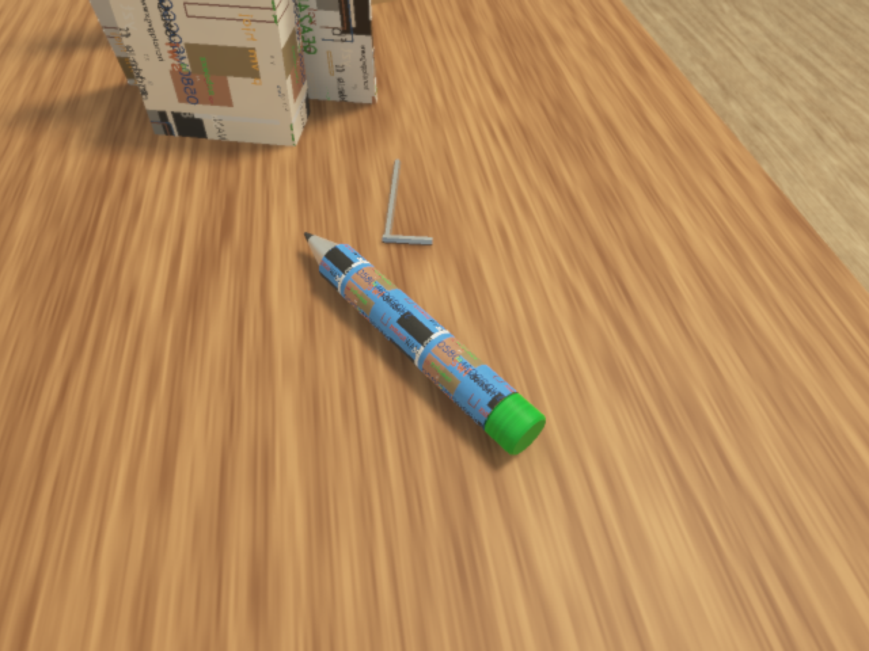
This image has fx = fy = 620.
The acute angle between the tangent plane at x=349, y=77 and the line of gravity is 10°.
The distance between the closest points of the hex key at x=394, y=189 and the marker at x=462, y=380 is 0.021 metres.
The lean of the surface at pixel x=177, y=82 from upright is 0°.
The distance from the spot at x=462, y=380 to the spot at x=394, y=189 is 0.133 metres.
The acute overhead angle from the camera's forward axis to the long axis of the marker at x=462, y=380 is 45°.
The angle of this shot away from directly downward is 40°.
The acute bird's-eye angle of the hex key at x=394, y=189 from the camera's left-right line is 88°.
